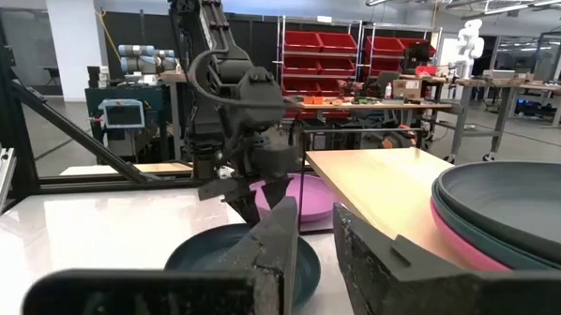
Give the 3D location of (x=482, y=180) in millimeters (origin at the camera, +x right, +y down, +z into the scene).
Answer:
(188, 21, 280)

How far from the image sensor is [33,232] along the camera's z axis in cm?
49.8

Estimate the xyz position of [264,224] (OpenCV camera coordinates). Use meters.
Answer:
(-0.004, 0.018, 0.082)

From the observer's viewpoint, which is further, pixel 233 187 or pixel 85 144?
pixel 85 144

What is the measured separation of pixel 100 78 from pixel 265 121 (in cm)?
259.1

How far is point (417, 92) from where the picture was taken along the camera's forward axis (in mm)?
3339

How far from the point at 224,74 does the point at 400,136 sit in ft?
7.212

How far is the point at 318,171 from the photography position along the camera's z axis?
412 millimetres

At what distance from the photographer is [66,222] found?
52.9cm

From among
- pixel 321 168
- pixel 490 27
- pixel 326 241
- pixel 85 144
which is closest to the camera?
pixel 321 168

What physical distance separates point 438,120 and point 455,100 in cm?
33.0

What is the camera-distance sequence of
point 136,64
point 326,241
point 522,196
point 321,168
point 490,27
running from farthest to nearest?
point 490,27 > point 136,64 > point 326,241 > point 321,168 > point 522,196

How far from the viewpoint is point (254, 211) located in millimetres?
448

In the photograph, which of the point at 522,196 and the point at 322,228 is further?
the point at 322,228

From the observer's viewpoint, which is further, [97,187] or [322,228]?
[97,187]

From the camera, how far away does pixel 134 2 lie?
455.8 cm

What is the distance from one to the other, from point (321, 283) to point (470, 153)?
3.733 m

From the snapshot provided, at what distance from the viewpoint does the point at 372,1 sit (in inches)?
184.26

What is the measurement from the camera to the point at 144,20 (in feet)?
11.419

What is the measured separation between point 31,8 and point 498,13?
708.5 centimetres

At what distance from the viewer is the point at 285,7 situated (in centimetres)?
466.0

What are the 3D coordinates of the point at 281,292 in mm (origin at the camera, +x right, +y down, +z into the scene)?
(0, 29, 65)

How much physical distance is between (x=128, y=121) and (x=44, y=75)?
11.204 ft
